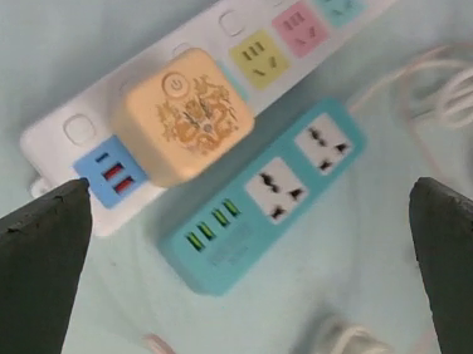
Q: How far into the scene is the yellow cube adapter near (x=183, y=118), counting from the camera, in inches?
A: 11.1 in
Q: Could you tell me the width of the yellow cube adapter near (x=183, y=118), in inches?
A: 2.6 in
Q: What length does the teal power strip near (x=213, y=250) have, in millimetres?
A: 160 mm
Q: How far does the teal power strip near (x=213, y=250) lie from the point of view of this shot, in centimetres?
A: 33.1 cm
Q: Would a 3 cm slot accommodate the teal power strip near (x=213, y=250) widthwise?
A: no
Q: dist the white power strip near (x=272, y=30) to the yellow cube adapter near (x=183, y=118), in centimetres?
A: 12.9 cm
